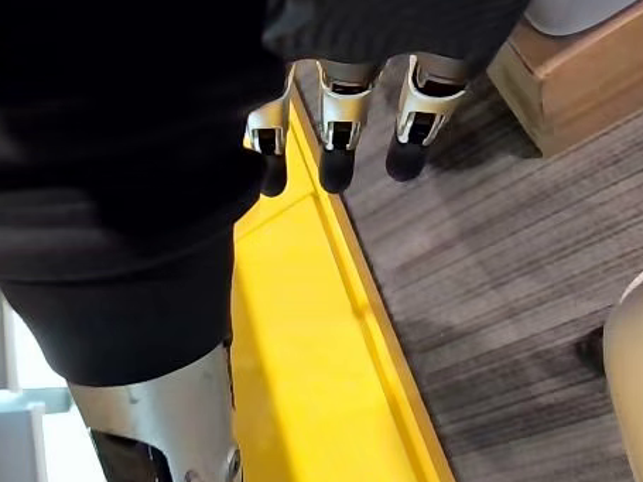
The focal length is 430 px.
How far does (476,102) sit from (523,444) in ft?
1.55

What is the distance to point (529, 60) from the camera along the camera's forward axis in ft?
1.51

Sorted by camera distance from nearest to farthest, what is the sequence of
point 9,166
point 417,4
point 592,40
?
point 9,166
point 417,4
point 592,40

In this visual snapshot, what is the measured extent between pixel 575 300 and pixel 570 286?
18mm

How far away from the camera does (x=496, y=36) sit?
9.0 cm

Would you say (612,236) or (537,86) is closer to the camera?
(537,86)

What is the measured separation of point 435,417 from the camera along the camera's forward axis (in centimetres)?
59.3

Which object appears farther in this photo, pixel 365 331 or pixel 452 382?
pixel 452 382

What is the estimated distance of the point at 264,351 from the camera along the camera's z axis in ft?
1.60

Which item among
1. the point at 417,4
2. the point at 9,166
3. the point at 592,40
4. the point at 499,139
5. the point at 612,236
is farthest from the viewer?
the point at 499,139

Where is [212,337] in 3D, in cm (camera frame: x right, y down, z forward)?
(-1.6, 1.4, 6.1)

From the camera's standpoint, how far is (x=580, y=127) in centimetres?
57.3

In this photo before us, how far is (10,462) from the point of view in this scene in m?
0.75

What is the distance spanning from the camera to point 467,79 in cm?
13.5

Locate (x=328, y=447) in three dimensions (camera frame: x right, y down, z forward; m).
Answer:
(0.008, 0.211, 0.427)

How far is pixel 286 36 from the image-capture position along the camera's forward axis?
56 mm

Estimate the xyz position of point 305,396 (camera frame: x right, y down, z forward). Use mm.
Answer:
(-16, 168, 452)

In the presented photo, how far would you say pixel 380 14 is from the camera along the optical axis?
0.218 feet

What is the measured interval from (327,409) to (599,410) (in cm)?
32.4

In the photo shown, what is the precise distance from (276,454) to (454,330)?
0.30m

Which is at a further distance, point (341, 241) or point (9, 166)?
point (341, 241)

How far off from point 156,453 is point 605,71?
566 mm

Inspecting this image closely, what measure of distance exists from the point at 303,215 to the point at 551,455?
1.354 ft
